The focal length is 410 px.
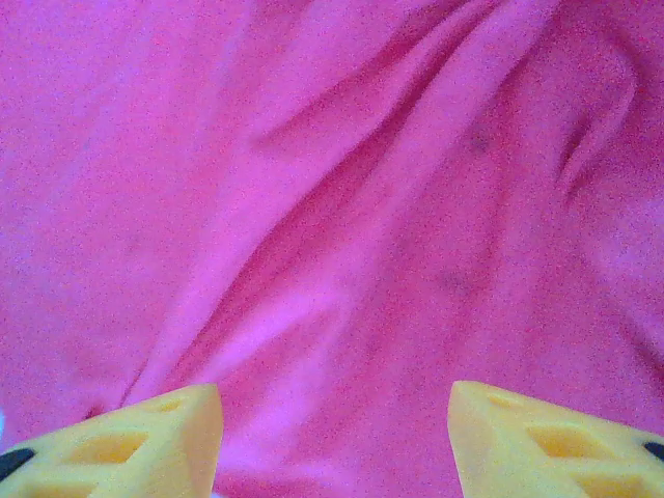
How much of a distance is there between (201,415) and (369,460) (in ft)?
0.53

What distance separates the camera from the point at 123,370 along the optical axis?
0.28 m

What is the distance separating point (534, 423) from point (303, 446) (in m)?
0.19

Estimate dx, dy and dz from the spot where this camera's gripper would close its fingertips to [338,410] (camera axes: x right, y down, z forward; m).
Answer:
(0.005, 0.050, 0.124)

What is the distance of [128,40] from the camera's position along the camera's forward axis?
23.8 cm

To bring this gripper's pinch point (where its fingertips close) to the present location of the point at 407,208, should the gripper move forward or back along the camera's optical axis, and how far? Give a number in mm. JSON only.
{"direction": "forward", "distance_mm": 93}

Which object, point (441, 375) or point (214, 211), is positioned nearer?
point (441, 375)

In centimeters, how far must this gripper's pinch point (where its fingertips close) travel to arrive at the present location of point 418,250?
10.8

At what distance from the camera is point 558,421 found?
0.232 feet

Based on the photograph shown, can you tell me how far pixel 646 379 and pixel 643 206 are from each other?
0.219 ft

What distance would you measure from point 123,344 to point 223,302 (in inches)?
4.25

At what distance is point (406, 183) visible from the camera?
18.4 centimetres

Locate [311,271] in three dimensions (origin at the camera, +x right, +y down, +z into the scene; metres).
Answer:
(-0.008, 0.011, 0.211)

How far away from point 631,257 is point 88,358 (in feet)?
1.10

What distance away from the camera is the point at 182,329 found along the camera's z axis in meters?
0.24

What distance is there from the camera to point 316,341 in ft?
0.71

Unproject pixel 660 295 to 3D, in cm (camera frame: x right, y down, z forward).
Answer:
(12.5, 1.7, 15.2)

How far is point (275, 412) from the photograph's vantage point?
234 mm

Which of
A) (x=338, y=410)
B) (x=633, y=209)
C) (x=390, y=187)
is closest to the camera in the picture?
(x=633, y=209)

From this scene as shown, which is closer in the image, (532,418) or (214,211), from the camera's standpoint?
(532,418)

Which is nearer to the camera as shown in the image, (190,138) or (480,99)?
(480,99)

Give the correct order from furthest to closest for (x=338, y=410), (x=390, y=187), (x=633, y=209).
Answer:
1. (x=338, y=410)
2. (x=390, y=187)
3. (x=633, y=209)

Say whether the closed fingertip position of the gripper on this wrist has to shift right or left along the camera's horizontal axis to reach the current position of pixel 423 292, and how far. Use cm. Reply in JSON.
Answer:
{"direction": "right", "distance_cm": 4.3}

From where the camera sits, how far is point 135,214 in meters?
0.26

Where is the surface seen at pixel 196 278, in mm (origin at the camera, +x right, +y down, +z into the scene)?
(-75, 16, 233)

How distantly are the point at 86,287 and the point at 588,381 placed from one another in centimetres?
30.6

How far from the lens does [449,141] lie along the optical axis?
6.83 inches
